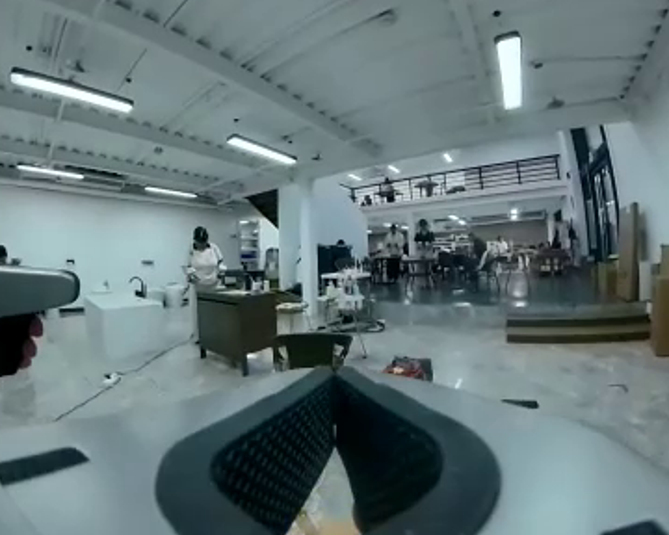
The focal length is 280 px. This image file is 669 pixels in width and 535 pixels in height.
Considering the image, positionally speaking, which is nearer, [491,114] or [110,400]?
[110,400]

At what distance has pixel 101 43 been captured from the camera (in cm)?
148.7

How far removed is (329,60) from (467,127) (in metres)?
2.383

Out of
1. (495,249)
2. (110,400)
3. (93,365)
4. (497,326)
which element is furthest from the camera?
(495,249)

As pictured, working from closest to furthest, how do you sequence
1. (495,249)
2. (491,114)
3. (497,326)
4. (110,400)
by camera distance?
(110,400), (491,114), (497,326), (495,249)

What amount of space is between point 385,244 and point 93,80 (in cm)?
510.4

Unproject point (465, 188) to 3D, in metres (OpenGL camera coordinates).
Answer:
(2.458, 1.429, -4.816)

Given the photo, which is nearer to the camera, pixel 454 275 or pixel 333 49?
pixel 333 49

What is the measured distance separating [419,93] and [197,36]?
7.690 feet

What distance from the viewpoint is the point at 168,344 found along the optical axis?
131.60 inches

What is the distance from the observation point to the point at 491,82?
2392 millimetres

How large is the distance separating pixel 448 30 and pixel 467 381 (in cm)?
294.5

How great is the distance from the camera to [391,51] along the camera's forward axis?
79.80 inches

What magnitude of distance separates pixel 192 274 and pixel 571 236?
5.928 m

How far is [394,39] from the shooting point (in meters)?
1.882

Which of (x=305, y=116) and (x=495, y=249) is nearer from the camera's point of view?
(x=305, y=116)

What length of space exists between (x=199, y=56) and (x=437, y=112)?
283.8 cm

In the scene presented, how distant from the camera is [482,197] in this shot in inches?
183.59

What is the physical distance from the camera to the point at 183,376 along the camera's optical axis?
96.93 inches

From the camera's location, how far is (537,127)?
294.3cm

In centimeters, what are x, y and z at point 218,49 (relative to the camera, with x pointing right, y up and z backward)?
(-101.3, 184.3, -186.9)

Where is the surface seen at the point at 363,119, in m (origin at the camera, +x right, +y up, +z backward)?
(0.387, 1.946, -3.380)

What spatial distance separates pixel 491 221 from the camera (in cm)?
472.7
